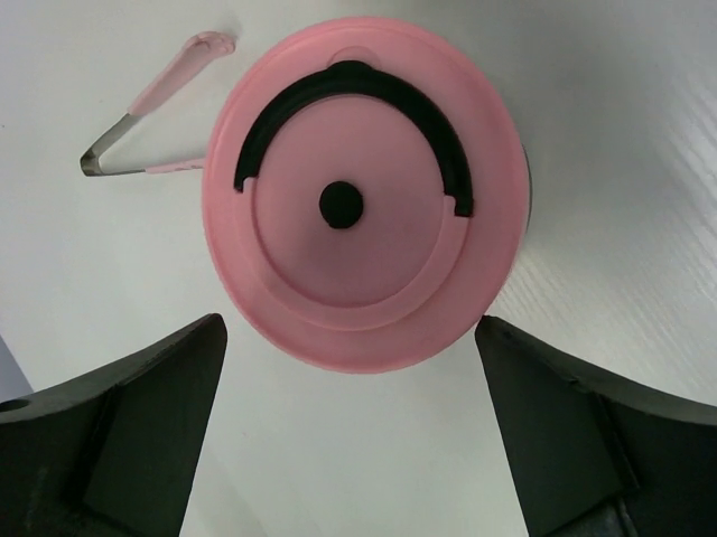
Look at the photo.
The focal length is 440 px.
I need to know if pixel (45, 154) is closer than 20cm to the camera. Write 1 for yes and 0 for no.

0

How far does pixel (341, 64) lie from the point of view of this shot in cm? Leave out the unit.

14.3

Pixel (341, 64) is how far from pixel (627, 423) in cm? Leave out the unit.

12.8

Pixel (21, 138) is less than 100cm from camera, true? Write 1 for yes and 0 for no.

1

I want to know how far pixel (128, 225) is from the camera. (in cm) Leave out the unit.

34.9

